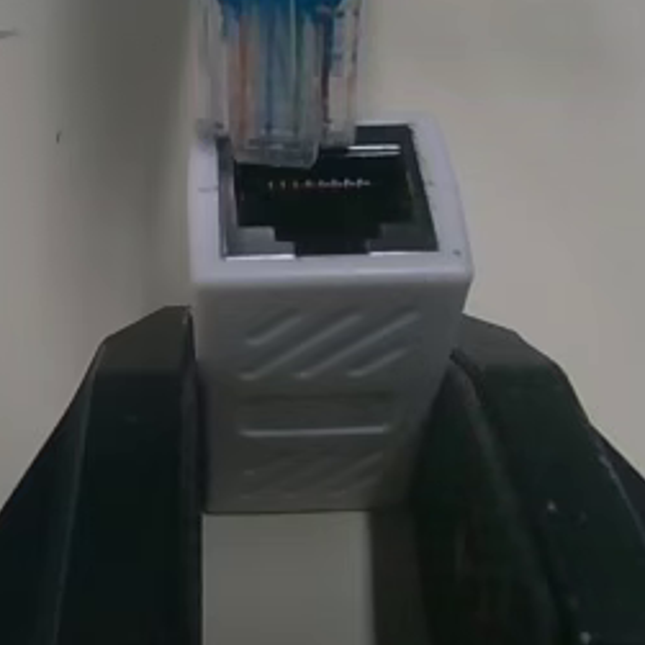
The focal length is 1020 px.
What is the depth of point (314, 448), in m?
0.086
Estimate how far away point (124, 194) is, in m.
0.125
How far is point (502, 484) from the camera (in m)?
0.068
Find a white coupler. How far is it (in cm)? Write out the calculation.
Location: (325, 301)
Edge pixels: (196, 322), (461, 312)
Span in the image = sqrt((461 - 196)^2 + (322 - 312)^2) = 265 px
Physical span ≈ 1.9 cm
Distance = focal length * physical span / span in the image = 1020 * 1.9 / 265 = 7.3 cm
